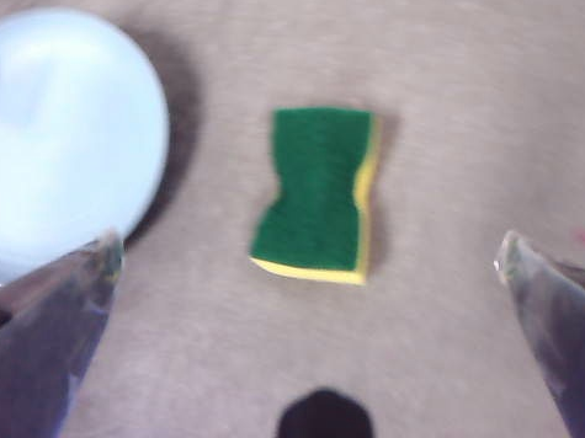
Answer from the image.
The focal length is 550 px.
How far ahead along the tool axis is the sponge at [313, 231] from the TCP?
approx. 6.5 in
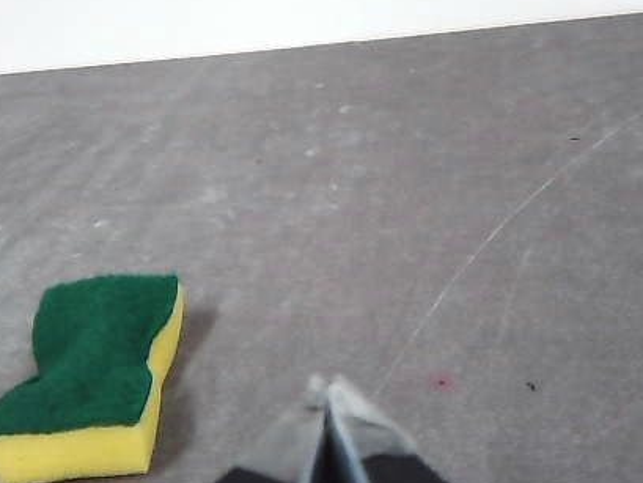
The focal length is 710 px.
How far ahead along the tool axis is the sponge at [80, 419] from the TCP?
approx. 4.6 in
